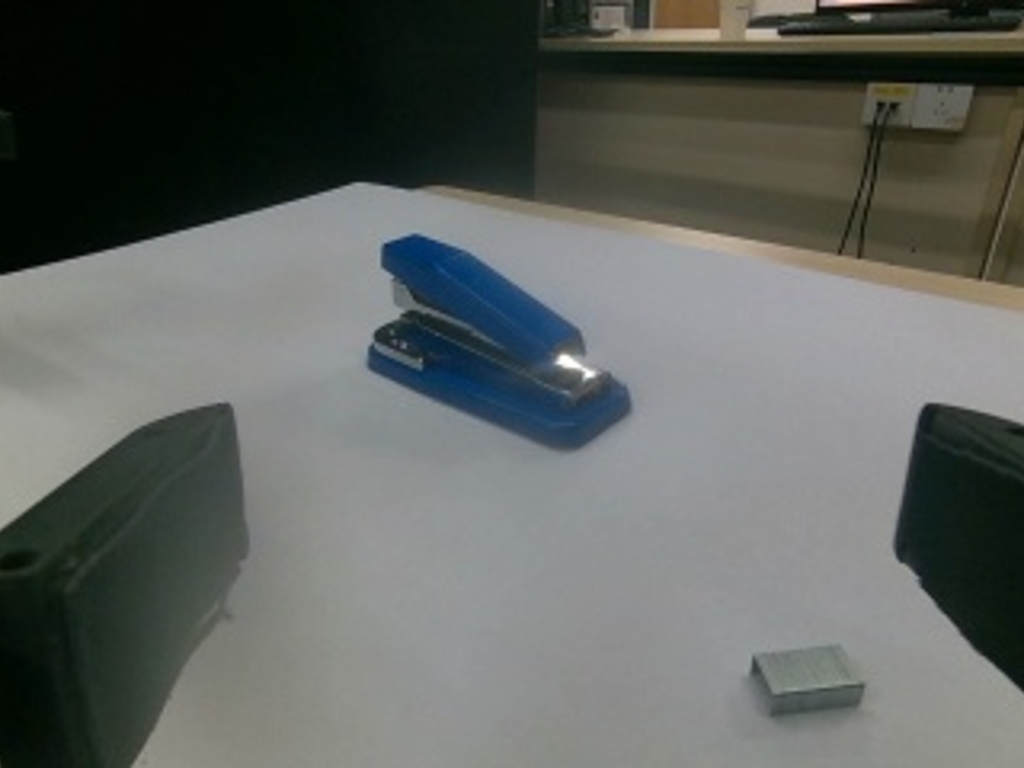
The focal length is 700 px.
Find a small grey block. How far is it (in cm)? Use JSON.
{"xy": [808, 676], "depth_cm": 17.6}
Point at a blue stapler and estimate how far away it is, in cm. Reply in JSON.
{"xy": [478, 347], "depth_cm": 31.4}
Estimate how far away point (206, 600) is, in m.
0.081
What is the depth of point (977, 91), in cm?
122.9
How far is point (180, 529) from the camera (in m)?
0.075
